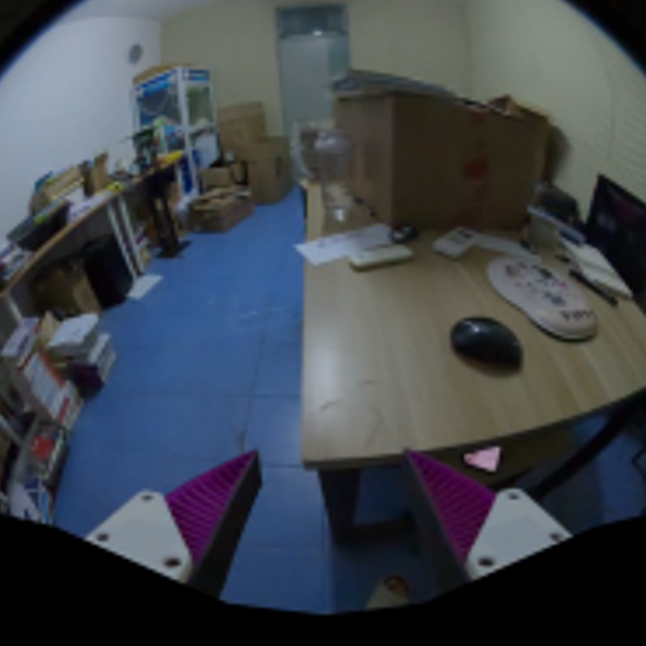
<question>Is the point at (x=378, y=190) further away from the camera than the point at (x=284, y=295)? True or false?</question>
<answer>False.</answer>
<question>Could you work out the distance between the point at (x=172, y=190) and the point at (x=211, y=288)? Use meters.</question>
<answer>1.51</answer>
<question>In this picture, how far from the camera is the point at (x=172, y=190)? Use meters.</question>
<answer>2.60</answer>
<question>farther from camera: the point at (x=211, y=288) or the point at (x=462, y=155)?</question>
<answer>point at (x=211, y=288)</answer>
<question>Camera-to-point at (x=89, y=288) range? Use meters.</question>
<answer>1.64</answer>
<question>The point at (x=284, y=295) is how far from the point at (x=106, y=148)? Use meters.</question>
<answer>2.37</answer>
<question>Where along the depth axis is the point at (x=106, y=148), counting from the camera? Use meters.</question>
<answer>1.93</answer>
